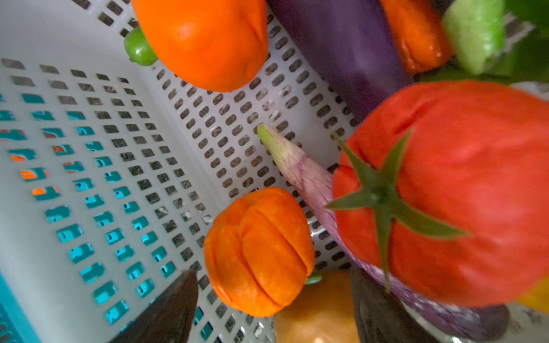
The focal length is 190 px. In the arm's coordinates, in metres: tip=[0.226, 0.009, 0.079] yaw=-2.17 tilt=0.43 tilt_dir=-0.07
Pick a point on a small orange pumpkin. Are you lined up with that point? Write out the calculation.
Small orange pumpkin: at (258, 252)
Going straight down, the gripper lands at: (272, 279)
Offset right in the image ~ -0.006 m
Offset up in the image ~ 0.013 m
Image right, in the arm's axes = (cos(yaw), sin(yaw)) = (cos(-2.17), sin(-2.17)) = (-0.564, -0.826)
Image up, in the arm's axes = (-sin(yaw), cos(yaw)) = (0.826, -0.564)
Move = offset right * image right + offset up * image up = -0.006 * (-0.564, -0.826) + 0.013 * (0.826, -0.564) = (0.014, -0.002) m
New position = tip + move = (0.226, 0.009) + (0.014, -0.002) = (0.240, 0.007) m
Length of the move = sqrt(0.014**2 + (-0.002)**2) = 0.014 m
Lined up (within 0.02 m)? 0.014 < 0.02, so yes
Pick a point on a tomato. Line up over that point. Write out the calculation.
Tomato: at (460, 193)
Going straight down, the gripper lands at: (272, 279)
Offset right in the image ~ 0.057 m
Offset up in the image ~ 0.049 m
Image right, in the arm's axes = (cos(yaw), sin(yaw)) = (cos(-2.17), sin(-2.17)) = (-0.564, -0.826)
Image up, in the arm's axes = (-sin(yaw), cos(yaw)) = (0.826, -0.564)
Move = offset right * image right + offset up * image up = 0.057 * (-0.564, -0.826) + 0.049 * (0.826, -0.564) = (0.008, -0.075) m
New position = tip + move = (0.226, 0.009) + (0.008, -0.075) = (0.234, -0.066) m
Length of the move = sqrt(0.008**2 + (-0.075)**2) = 0.075 m
Already lined up (within 0.02 m)? 0.075 >= 0.02, so no
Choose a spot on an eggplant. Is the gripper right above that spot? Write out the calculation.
Eggplant: at (342, 44)
Going straight down, the gripper lands at: (272, 279)
Offset right in the image ~ 0.031 m
Offset up in the image ~ 0.110 m
Image right, in the arm's axes = (cos(yaw), sin(yaw)) = (cos(-2.17), sin(-2.17)) = (-0.564, -0.826)
Image up, in the arm's axes = (-sin(yaw), cos(yaw)) = (0.826, -0.564)
Move = offset right * image right + offset up * image up = 0.031 * (-0.564, -0.826) + 0.110 * (0.826, -0.564) = (0.073, -0.088) m
New position = tip + move = (0.226, 0.009) + (0.073, -0.088) = (0.299, -0.079) m
Length of the move = sqrt(0.073**2 + (-0.088)**2) = 0.114 m
Lined up (within 0.02 m)? 0.114 >= 0.02, so no
